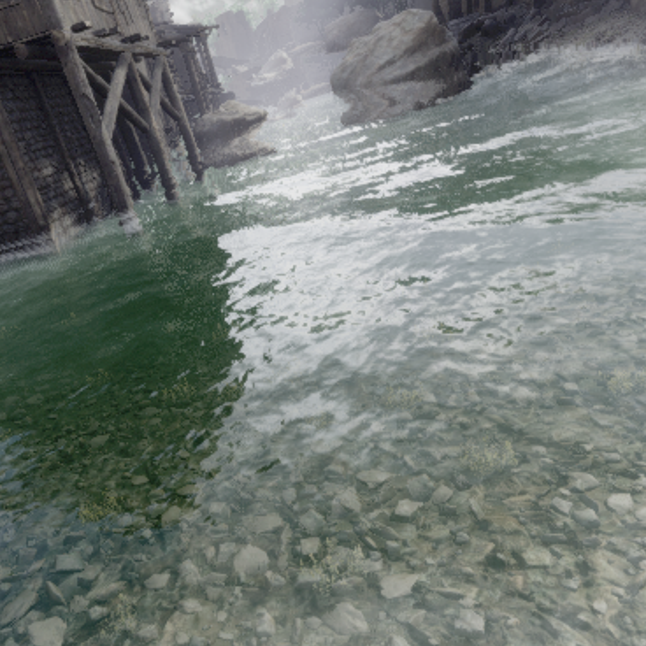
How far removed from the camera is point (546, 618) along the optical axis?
2925 millimetres

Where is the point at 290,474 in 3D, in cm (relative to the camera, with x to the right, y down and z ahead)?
(-27, 120, 430)

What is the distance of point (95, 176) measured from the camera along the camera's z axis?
18014 mm

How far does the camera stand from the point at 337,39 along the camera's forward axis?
74.9 m

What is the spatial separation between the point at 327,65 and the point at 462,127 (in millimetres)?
59293

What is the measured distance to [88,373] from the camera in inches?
262

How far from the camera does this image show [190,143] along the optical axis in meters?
22.6

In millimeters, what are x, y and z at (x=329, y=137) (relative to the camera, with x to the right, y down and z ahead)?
(40, -7261, 23530)

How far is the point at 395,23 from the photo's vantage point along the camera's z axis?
29978 mm

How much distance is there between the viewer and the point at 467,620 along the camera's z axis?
9.57 feet

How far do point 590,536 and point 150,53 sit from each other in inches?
824

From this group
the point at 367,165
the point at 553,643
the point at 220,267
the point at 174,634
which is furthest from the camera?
the point at 367,165

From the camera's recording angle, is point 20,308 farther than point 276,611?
Yes

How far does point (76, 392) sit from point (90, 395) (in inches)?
10.9

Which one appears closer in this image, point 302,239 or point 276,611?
point 276,611

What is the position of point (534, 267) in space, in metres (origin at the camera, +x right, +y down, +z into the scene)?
(2.45, -0.61, 7.25)

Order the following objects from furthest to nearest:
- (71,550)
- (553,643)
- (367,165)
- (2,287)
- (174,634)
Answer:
(367,165) > (2,287) > (71,550) > (174,634) > (553,643)

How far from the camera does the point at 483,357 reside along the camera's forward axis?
5522 mm

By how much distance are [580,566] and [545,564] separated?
170 mm

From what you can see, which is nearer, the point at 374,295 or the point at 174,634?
the point at 174,634

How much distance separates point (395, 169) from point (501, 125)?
3646 millimetres

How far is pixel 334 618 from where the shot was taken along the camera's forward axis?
120 inches

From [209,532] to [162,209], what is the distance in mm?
14455
